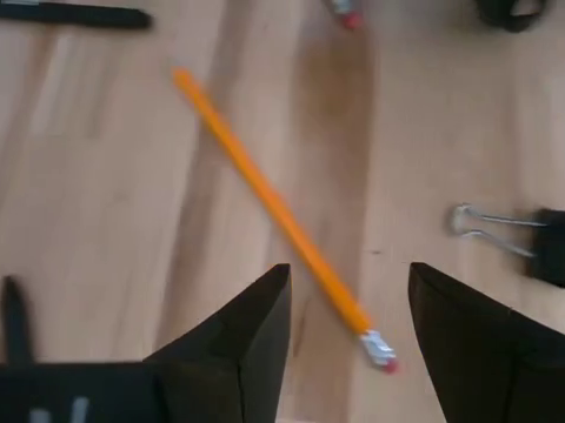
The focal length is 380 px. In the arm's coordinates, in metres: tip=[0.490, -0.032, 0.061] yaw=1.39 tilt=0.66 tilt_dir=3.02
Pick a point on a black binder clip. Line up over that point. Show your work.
Black binder clip: at (559, 227)
Going straight down, the gripper lands at: (348, 294)
Gap right in the image ≈ 0.091 m
Gap up in the image ≈ 0.028 m
Image right, in the arm's axes = (cos(yaw), sin(yaw)) = (cos(1.39), sin(1.39)) = (0.180, 0.984)
Image up, in the arm's axes = (-sin(yaw), cos(yaw)) = (-0.984, 0.180)
Move = gap right × image right + gap up × image up = 0.091 × (0.180, 0.984) + 0.028 × (-0.984, 0.180) = (-0.011, 0.095) m
New position = tip + move = (0.490, -0.032) + (-0.011, 0.095) = (0.479, 0.063) m
Length of the move = √((-0.011)² + 0.095²) = 0.096 m
Lined up before the move (within 0.02 m)? 0.096 ≥ 0.02, so no
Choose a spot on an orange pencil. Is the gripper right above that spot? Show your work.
Orange pencil: at (380, 353)
Going straight down, the gripper lands at: (348, 294)
Gap right in the image ≈ 0.013 m
Gap up in the image ≈ -0.024 m
Image right, in the arm's axes = (cos(yaw), sin(yaw)) = (cos(1.39), sin(1.39)) = (0.180, 0.984)
Image up, in the arm's axes = (-sin(yaw), cos(yaw)) = (-0.984, 0.180)
Move = gap right × image right + gap up × image up = 0.013 × (0.180, 0.984) + (-0.024) × (-0.984, 0.180) = (0.026, 0.008) m
New position = tip + move = (0.490, -0.032) + (0.026, 0.008) = (0.516, -0.024) m
Length of the move = √(0.026² + 0.008²) = 0.027 m
Lined up (within 0.02 m)? 0.027 ≥ 0.02, so no
